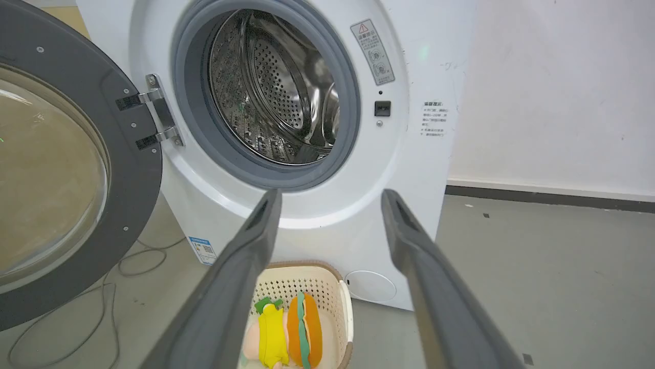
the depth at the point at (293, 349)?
18.7 in.
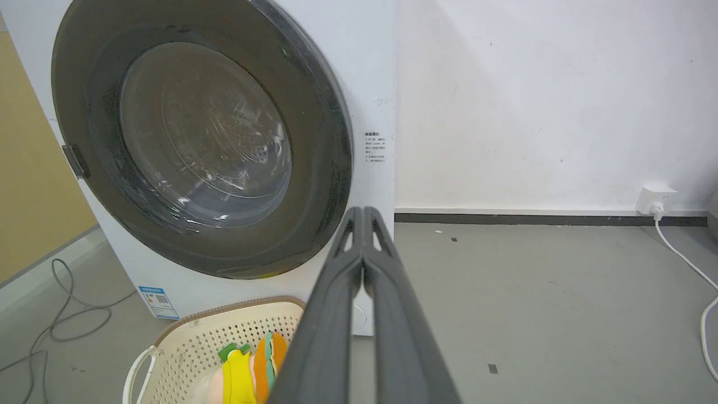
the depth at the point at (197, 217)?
20.5 in.
